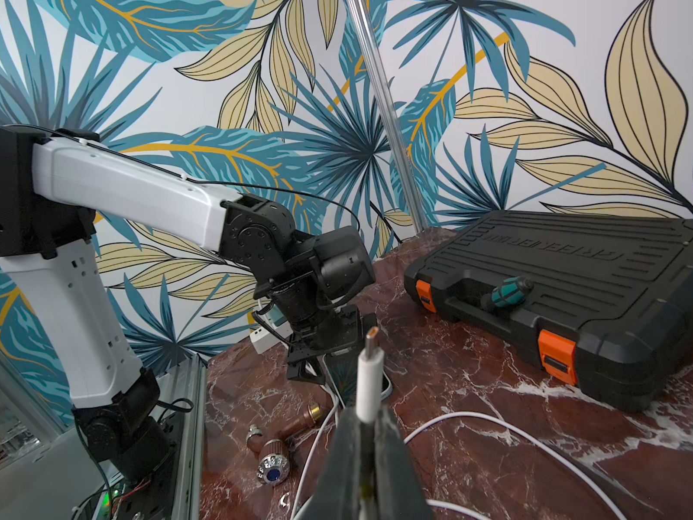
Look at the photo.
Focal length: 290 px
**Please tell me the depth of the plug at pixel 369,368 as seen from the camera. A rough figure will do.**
The plug at pixel 369,368 sits about 0.08 m away.

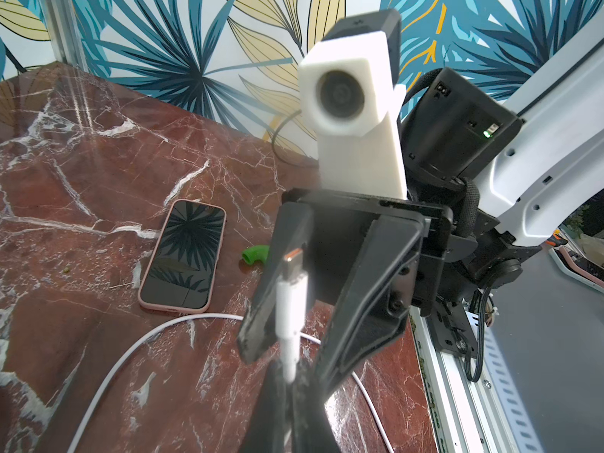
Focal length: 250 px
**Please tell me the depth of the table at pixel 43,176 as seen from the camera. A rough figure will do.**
The table at pixel 43,176 sits about 0.31 m away.

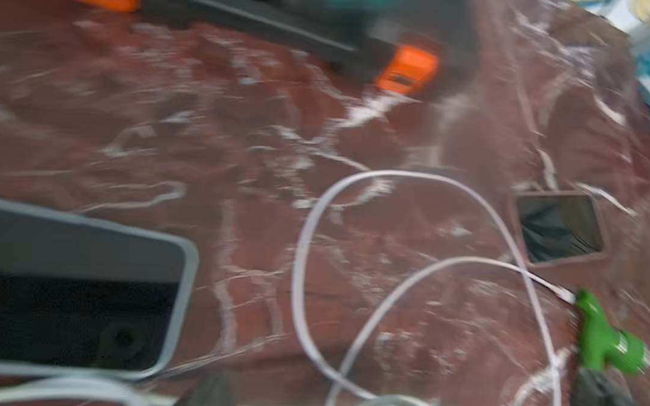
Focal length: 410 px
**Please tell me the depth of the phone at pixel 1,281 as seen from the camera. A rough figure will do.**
The phone at pixel 1,281 sits about 0.25 m away.

